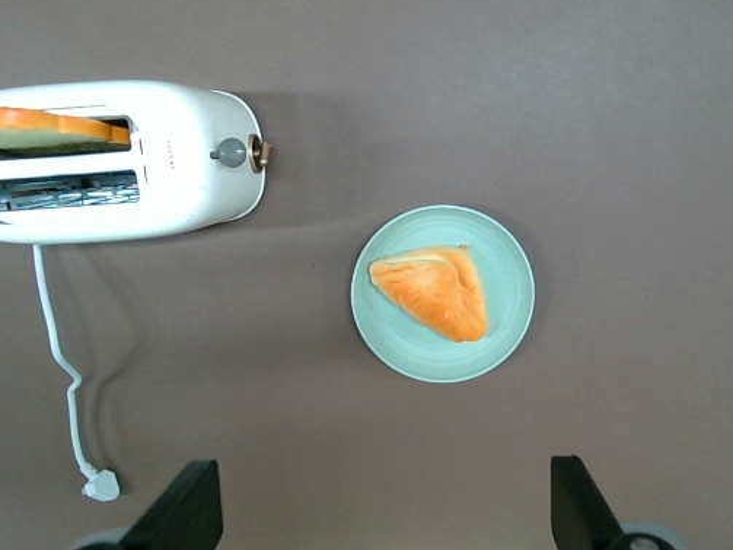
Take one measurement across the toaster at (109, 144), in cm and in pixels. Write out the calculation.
Real span ≈ 12.7 cm
Opposite edges: (106, 82), (114, 240)
Span in pixels = √((114 − 106)² + (240 − 82)²) = 158 px
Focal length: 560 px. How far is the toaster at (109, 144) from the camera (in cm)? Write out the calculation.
Distance = focal length × real span / span in pixels = 560 × 12.7 / 158 = 45.0 cm
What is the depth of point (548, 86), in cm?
59.0
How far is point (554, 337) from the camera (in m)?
0.640
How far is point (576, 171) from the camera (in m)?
0.605
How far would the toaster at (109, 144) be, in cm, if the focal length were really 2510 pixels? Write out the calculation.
Distance = focal length × real span / span in pixels = 2510 × 12.7 / 158 = 201.8 cm
